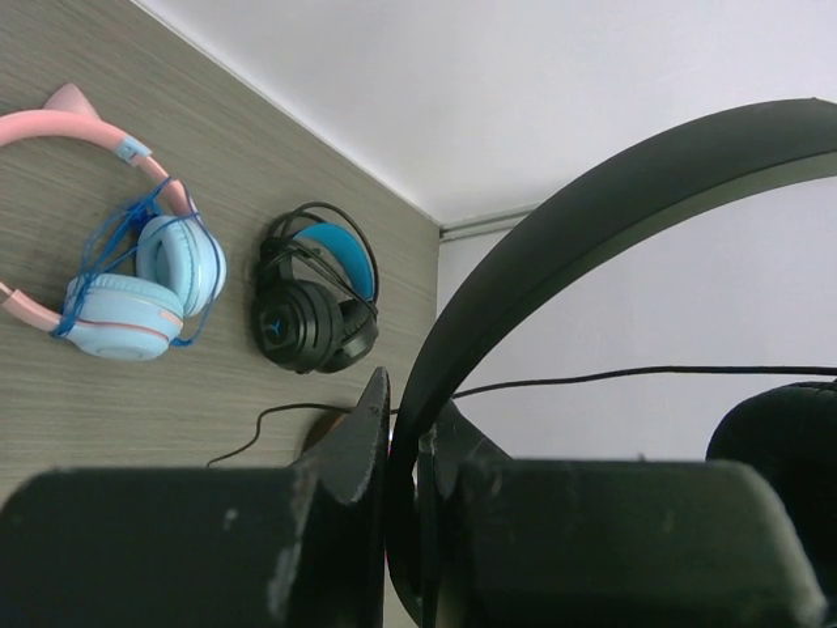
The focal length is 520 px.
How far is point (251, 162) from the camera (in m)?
0.603
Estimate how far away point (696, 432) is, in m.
0.714
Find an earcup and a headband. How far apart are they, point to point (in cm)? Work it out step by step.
Earcup: at (128, 317), depth ≈ 38.9 cm
Headband: at (68, 114), depth ≈ 40.9 cm
Difference in the image plane ≈ 17.4 cm
Depth difference = 40.9 − 38.9 = 2.0 cm
Straight-line distance = √(difference in the image plane² + depth difference²) = √(17.4² + 2.0²) = 17.5 cm
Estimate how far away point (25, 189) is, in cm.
40.1
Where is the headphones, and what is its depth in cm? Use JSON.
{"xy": [306, 332], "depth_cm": 52.7}
